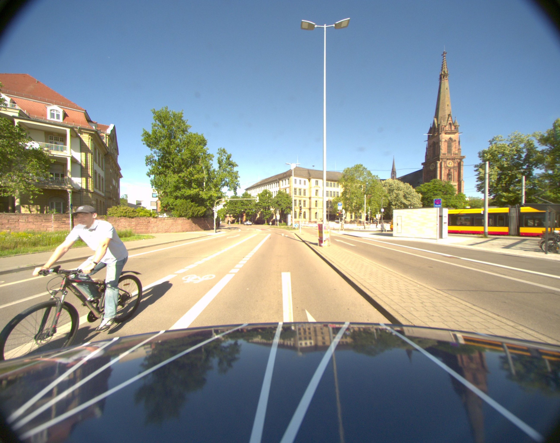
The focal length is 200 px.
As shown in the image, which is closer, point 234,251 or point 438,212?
point 234,251

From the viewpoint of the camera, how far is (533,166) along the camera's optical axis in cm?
3998

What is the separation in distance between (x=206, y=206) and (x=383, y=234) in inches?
1070

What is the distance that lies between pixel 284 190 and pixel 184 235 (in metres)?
50.1

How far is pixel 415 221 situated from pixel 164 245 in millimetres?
21988

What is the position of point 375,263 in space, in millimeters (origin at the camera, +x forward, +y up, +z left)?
(7653, -1533, -3677)

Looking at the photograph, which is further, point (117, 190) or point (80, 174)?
point (117, 190)

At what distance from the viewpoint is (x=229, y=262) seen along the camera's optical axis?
27.4ft

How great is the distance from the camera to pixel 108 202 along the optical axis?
130 ft

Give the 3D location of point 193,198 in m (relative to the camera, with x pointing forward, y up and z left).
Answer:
(31.82, 4.09, 14.15)

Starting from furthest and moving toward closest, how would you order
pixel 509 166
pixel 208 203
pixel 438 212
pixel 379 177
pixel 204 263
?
pixel 379 177 > pixel 509 166 > pixel 208 203 > pixel 438 212 > pixel 204 263

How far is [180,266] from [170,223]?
23566mm

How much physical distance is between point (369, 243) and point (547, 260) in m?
8.20

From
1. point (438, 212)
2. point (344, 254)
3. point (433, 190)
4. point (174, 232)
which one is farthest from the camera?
point (433, 190)

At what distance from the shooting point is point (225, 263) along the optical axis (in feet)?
27.4

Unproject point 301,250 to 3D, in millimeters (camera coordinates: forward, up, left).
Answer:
(11429, -1536, -1164)

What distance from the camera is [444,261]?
27.8 ft

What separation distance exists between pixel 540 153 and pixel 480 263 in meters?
55.3

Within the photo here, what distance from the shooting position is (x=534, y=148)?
3971 centimetres

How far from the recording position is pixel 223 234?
95.1 feet

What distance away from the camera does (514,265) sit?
7.71m

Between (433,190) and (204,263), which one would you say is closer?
(204,263)

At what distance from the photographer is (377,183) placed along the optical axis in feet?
201
